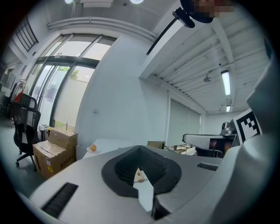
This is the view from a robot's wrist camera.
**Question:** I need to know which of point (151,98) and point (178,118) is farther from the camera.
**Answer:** Point (178,118)

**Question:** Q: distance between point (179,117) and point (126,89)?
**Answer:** 7.7 ft

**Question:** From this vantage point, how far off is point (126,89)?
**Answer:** 5.2 ft

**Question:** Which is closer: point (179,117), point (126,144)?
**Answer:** Point (126,144)

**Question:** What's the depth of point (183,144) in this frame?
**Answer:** 8.3 ft

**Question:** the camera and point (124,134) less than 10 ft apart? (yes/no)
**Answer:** Yes

